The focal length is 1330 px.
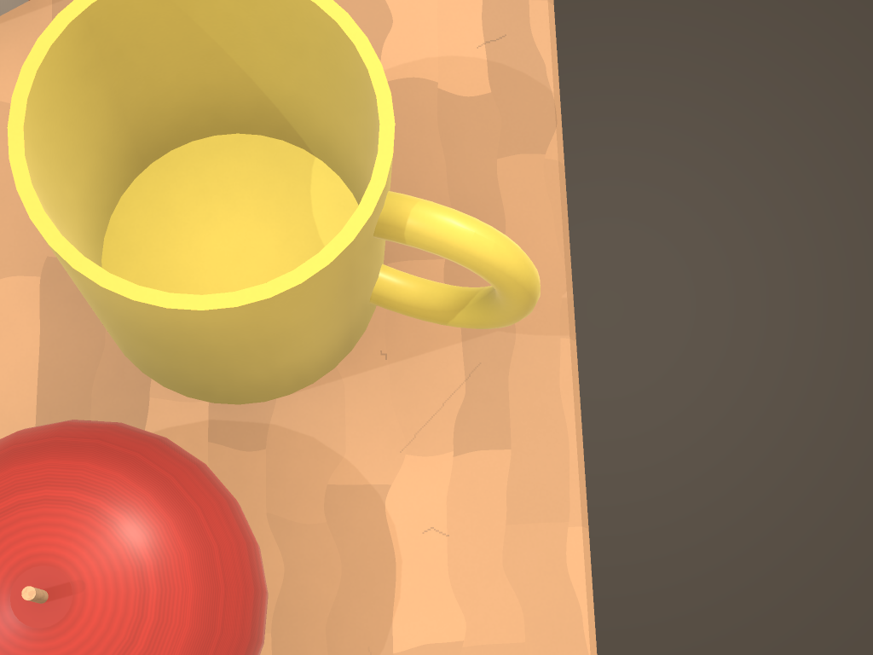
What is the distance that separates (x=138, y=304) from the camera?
0.249 metres

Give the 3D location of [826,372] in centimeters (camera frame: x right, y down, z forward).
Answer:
(31.3, 3.6, 106.7)

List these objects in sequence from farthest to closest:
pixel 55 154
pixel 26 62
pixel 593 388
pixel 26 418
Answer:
pixel 593 388, pixel 26 418, pixel 55 154, pixel 26 62

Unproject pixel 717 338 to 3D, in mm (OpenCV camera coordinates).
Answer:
(226, 9, 1068)

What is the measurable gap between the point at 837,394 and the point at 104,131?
2.822 ft

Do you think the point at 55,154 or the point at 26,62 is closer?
the point at 26,62

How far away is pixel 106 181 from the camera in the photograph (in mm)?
324

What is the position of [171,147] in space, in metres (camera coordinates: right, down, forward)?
(-0.068, -0.046, 0.342)

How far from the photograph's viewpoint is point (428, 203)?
0.879ft

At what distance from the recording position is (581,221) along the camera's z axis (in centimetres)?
108.6

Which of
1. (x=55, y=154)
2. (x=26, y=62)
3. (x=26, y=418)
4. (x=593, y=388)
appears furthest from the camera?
(x=593, y=388)

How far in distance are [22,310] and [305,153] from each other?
3.23 inches

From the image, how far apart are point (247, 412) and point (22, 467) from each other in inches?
3.12

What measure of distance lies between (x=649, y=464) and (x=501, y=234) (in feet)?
2.594

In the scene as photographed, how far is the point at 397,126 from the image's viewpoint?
35.4 cm

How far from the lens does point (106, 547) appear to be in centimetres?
25.1

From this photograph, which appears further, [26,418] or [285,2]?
[26,418]

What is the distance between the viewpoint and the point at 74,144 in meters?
0.293

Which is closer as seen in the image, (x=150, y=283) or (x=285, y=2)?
(x=285, y=2)

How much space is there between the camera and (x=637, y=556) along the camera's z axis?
3.344 ft

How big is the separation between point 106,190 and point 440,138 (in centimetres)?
8.8

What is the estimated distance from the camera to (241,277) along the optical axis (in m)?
0.336

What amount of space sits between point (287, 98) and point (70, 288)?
7.5 centimetres
